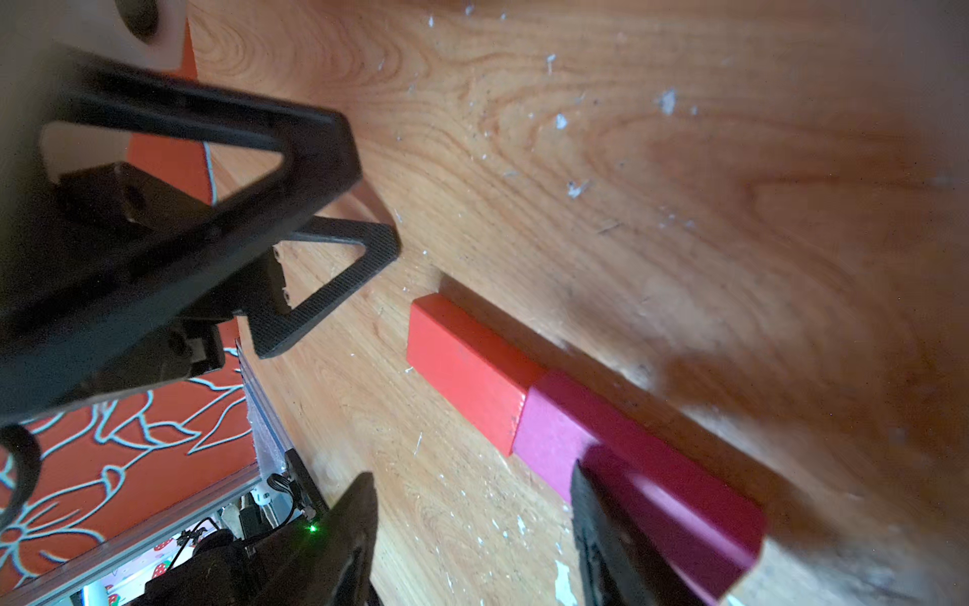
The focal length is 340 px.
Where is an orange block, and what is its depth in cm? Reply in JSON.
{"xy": [459, 354], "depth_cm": 12.7}
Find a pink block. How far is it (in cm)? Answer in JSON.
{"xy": [704, 526], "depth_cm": 7.7}
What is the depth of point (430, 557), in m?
0.219
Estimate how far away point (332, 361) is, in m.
0.267
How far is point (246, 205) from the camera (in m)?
0.072
